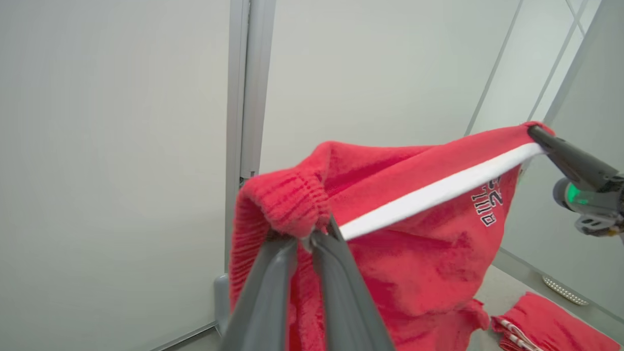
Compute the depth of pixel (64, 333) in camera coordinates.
Its depth is about 40.8 cm.
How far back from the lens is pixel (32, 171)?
Maybe 30.4 cm.
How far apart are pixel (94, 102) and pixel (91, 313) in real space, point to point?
The distance is about 38.6 cm.
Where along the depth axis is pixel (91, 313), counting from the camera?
Roughly 42.6 cm from the viewpoint.
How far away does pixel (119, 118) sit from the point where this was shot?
About 34.8 cm.
